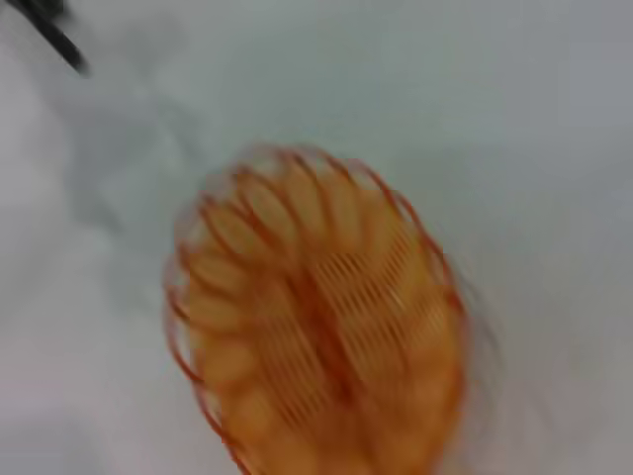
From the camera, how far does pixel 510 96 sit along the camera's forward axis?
0.396 meters

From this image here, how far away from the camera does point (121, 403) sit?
13.47 inches

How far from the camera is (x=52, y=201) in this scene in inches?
16.86

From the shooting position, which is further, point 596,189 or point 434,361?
point 596,189

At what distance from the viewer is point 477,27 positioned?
0.429 meters

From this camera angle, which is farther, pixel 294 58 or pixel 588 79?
pixel 294 58

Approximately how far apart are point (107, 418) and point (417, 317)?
18.4cm

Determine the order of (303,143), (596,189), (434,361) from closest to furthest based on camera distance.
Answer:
(434,361), (596,189), (303,143)

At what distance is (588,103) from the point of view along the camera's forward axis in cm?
38.0

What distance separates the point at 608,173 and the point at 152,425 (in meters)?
0.295

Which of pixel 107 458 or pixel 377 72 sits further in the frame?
pixel 377 72

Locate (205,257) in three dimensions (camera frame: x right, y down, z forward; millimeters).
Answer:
(-64, 10, 323)

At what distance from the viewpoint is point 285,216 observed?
1.130ft

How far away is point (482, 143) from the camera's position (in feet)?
1.254

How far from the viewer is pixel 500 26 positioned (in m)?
0.425

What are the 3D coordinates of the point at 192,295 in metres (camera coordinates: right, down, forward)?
(-0.070, 0.030, 0.321)

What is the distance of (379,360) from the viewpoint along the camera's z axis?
30.0 centimetres

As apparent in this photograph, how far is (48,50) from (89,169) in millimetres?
141

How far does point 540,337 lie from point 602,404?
1.63 inches

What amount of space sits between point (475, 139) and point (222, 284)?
186 millimetres

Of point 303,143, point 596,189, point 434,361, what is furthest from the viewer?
point 303,143

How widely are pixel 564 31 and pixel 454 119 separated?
10.1 centimetres

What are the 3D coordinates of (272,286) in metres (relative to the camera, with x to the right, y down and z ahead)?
(-0.028, 0.026, 0.327)
